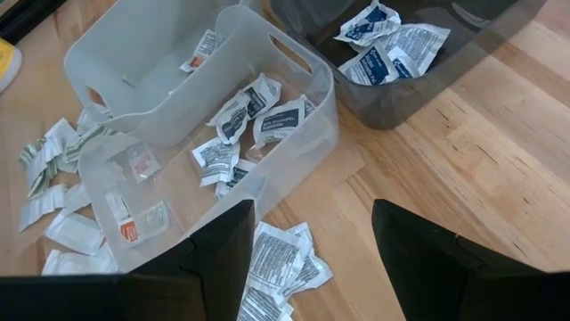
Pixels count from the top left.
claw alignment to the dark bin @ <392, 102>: 6.1 cm to the right, 2.3 cm up
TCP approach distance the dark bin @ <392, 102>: 11.1 cm
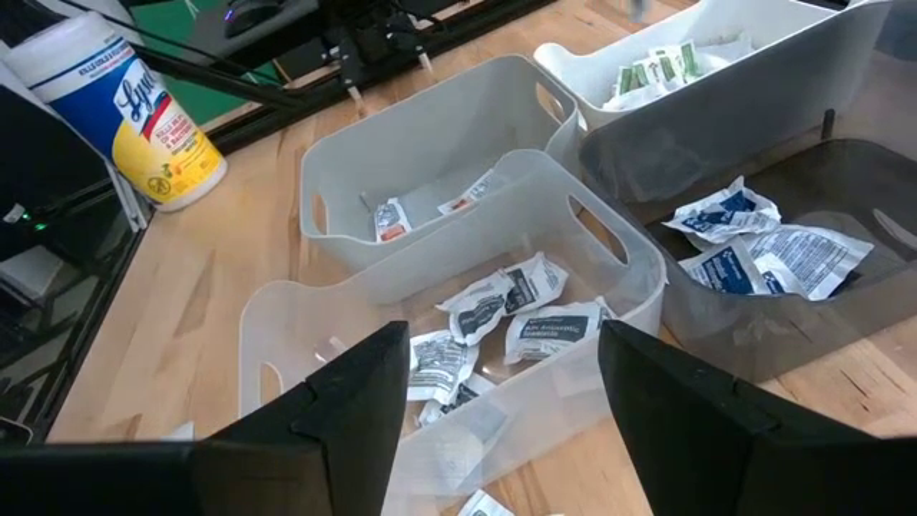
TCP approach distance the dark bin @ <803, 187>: 18.7 cm
